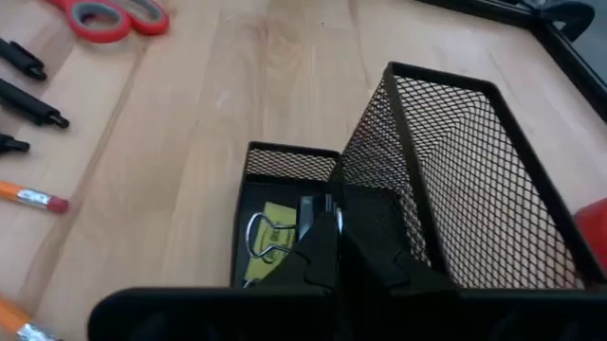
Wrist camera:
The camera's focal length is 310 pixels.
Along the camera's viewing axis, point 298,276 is 63 millimeters out.
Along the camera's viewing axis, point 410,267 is 65 millimeters out.
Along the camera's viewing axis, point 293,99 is 240 millimeters out.
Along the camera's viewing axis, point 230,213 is 177 millimeters out.
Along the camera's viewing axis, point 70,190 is 161 millimeters out.
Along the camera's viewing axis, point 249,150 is 175 millimeters out.
